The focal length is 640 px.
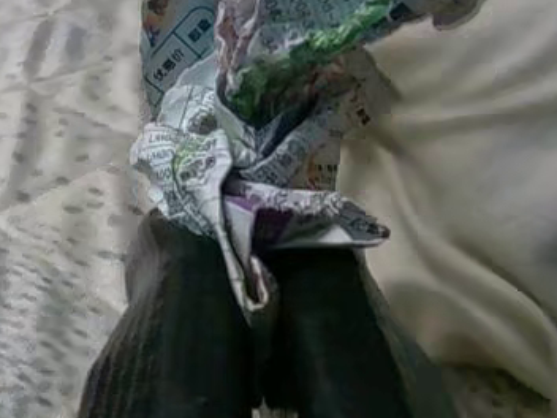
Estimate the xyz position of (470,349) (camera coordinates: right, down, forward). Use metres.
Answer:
(0.059, 0.044, 0.214)

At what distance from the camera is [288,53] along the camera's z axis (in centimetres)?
7.7

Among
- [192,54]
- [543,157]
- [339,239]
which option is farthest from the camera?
[543,157]

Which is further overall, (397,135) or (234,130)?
(397,135)

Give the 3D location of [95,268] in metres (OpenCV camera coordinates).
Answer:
(-0.071, 0.023, 0.245)

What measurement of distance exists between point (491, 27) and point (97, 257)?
0.16 metres

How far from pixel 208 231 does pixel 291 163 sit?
1.5 centimetres

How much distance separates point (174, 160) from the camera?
0.267 feet

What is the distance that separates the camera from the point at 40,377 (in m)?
0.20

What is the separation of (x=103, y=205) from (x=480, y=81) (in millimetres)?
163

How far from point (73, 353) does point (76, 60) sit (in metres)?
0.26

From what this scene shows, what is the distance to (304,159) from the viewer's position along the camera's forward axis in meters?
0.08

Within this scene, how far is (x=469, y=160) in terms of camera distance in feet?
0.68

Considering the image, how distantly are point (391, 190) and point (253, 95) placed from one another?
0.15m

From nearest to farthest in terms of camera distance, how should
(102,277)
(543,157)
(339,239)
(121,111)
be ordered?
(339,239) < (543,157) < (102,277) < (121,111)

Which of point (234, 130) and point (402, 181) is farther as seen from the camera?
point (402, 181)

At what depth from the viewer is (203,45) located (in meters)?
0.11

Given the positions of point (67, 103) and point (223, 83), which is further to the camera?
point (67, 103)

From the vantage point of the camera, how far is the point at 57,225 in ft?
0.87

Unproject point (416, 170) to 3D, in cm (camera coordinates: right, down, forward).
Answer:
(4.4, -1.3, 22.0)

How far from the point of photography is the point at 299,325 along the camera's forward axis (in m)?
0.07

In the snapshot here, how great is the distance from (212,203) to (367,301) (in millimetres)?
19

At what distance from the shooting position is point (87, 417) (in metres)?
0.06
